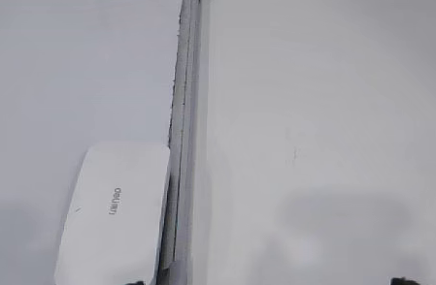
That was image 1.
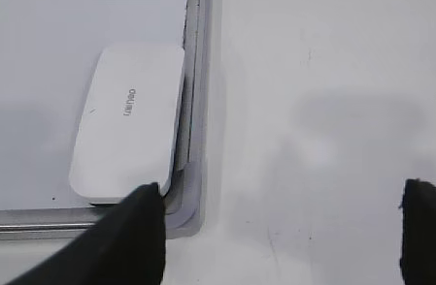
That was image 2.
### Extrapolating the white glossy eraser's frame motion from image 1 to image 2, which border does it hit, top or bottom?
top

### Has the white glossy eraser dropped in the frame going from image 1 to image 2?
no

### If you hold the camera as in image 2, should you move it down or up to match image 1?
up

